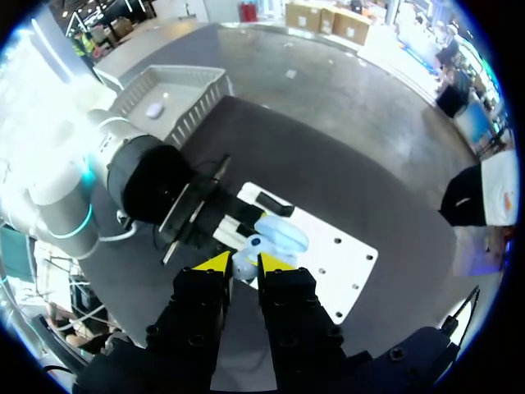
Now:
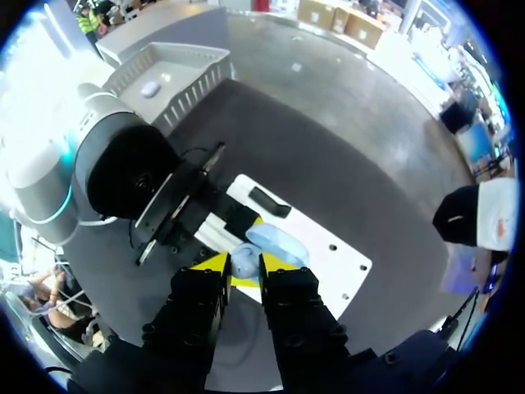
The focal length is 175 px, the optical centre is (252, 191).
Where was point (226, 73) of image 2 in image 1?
[224, 90]
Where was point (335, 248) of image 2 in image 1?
[340, 241]
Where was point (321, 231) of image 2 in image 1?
[326, 227]
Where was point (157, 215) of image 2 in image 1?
[179, 219]
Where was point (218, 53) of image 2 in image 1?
[215, 72]
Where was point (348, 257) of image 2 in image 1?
[353, 248]
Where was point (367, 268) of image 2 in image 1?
[373, 257]
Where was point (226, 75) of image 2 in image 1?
[225, 93]
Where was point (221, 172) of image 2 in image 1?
[229, 181]
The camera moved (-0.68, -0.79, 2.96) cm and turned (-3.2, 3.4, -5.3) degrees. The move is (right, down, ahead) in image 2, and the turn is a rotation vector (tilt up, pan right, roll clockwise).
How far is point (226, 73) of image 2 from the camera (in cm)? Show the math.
Same point in image 1: (224, 90)
Lens distortion: too large to triangulate
Depth by eye ≈ 33.6 cm
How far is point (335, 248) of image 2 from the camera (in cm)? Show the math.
Same point in image 1: (340, 241)
Lens distortion: too large to triangulate
Depth by eye ≈ 25.0 cm
